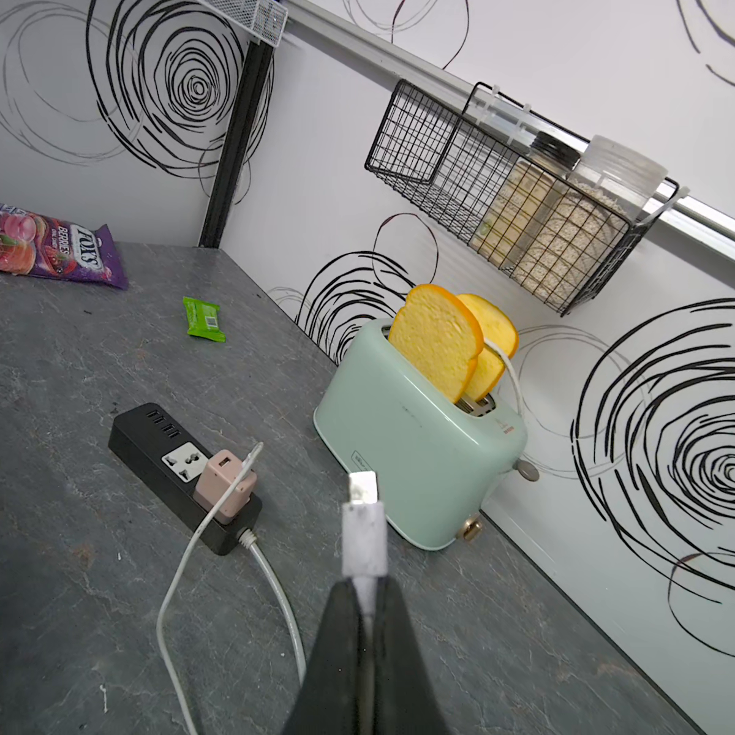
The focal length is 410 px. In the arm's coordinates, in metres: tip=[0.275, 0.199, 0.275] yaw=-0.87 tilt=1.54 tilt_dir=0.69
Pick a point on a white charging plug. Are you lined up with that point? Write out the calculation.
White charging plug: pixel (362, 522)
Going straight down, the gripper lands at: (366, 600)
Offset right in the picture ≈ -0.007 m
Offset up in the picture ≈ 0.007 m
Picture right, in the arm's axes = (cos(yaw), sin(yaw)) = (cos(-0.87), sin(-0.87)) = (0.645, -0.764)
Picture up, in the arm's axes = (-sin(yaw), cos(yaw)) = (0.764, 0.645)
Move = offset right × picture right + offset up × picture up = -0.007 × (0.645, -0.764) + 0.007 × (0.764, 0.645) = (0.001, 0.010) m
Target = tip + move = (0.275, 0.199) + (0.001, 0.010) = (0.276, 0.209) m
Distance to move = √(0.001² + 0.010²) = 0.010 m
Lined up (within 0.02 m)? 0.010 < 0.02, so yes
